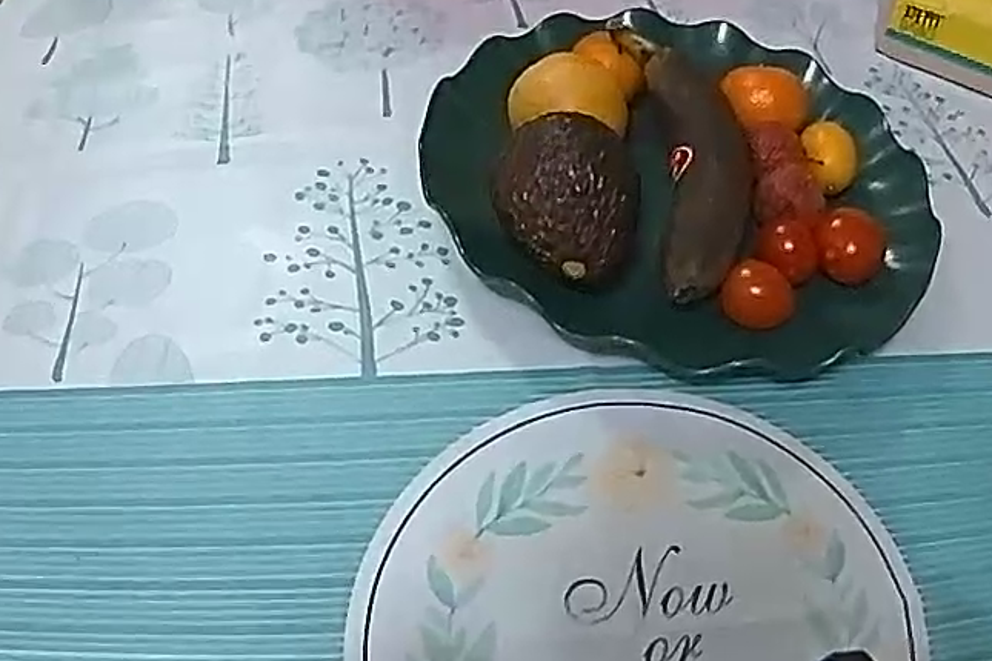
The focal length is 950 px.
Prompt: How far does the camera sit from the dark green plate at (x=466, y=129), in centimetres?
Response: About 42.4 centimetres

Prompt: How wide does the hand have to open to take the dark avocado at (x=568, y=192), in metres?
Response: About 0.059 metres

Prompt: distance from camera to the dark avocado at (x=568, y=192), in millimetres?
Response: About 349 millimetres

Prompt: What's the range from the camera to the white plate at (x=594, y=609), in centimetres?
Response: About 30.6 centimetres

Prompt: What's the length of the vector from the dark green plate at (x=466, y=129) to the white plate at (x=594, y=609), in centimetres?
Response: About 22.9 centimetres

